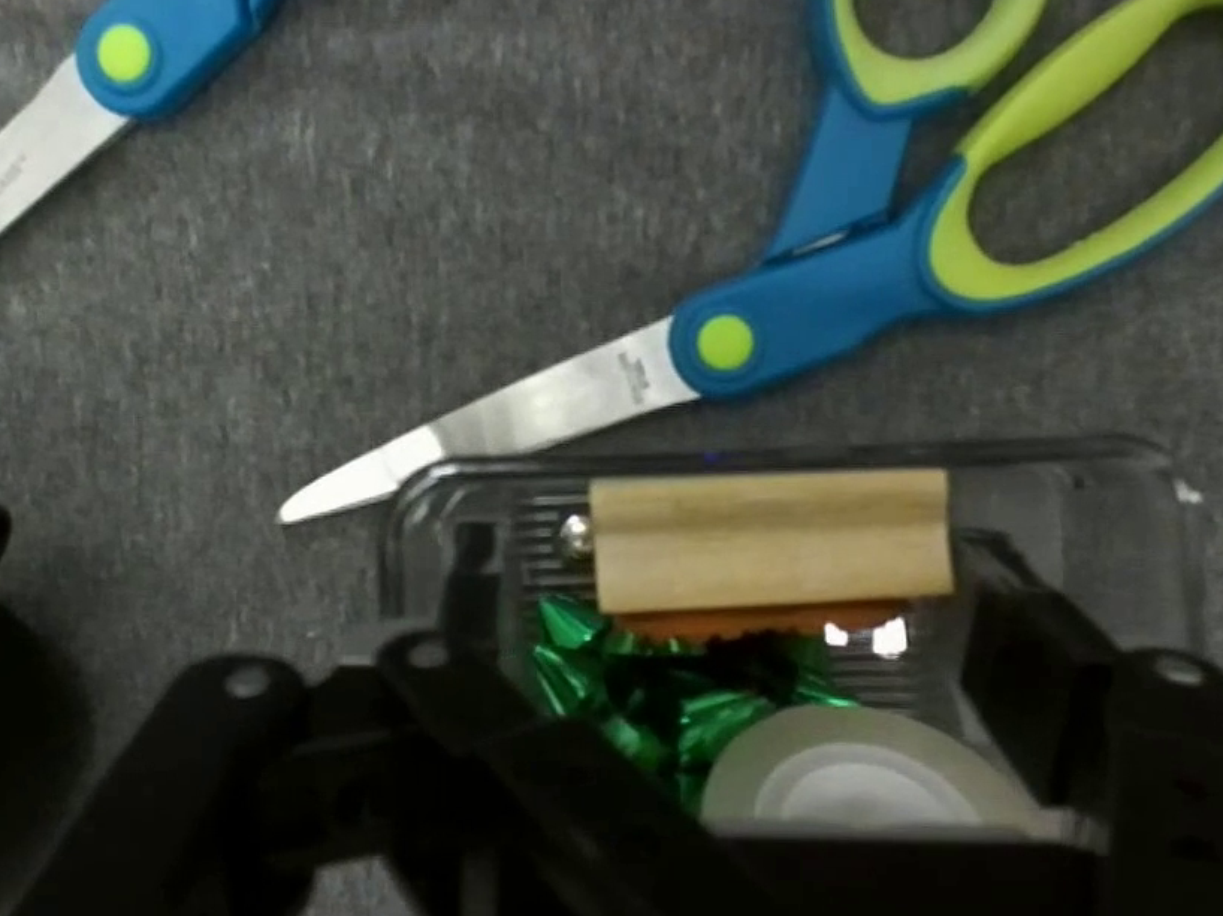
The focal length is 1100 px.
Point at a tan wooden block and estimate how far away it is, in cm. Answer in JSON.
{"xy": [772, 541], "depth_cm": 16.2}
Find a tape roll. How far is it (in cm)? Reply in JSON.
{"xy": [867, 777], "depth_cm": 17.4}
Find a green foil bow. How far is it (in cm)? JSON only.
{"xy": [688, 709], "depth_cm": 19.4}
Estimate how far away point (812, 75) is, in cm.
20.1
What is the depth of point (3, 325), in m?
0.219
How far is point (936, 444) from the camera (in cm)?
20.5
